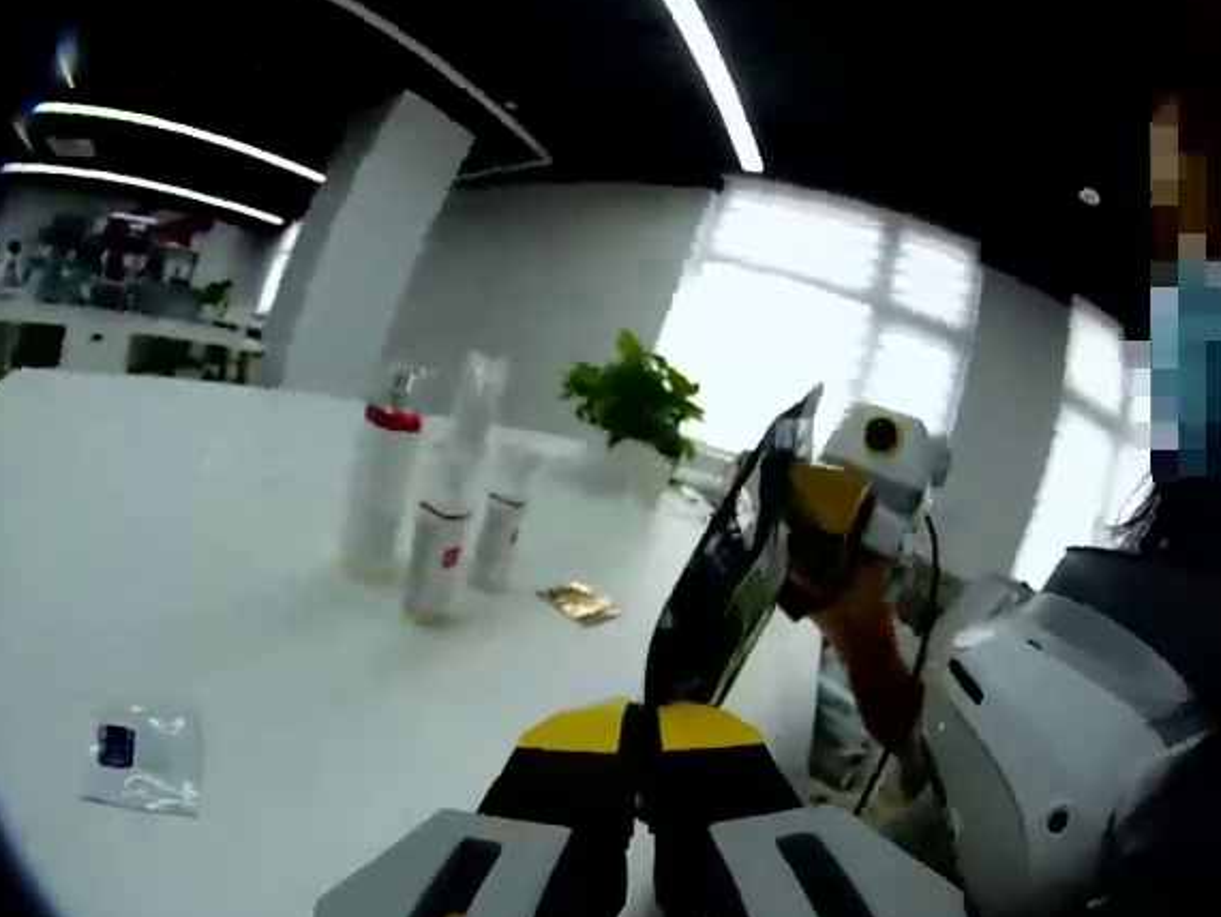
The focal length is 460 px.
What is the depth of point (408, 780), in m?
0.157
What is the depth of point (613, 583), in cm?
49.8
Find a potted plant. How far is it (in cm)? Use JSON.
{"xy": [635, 399], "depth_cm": 106.1}
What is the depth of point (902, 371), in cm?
205.5
